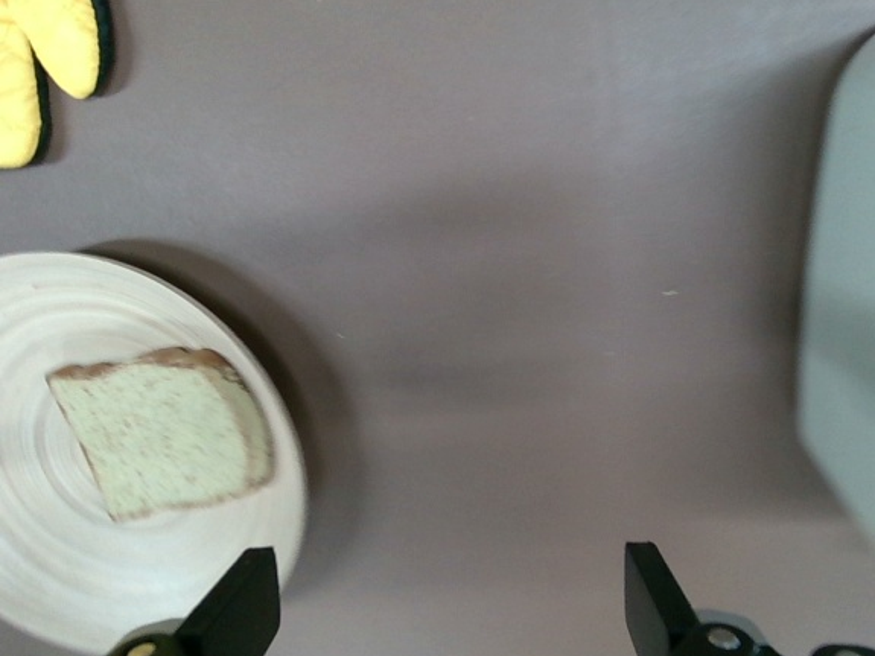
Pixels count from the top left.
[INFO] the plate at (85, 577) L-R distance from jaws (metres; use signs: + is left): +0.306
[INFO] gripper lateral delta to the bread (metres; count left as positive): +0.193
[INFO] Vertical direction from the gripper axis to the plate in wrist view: down
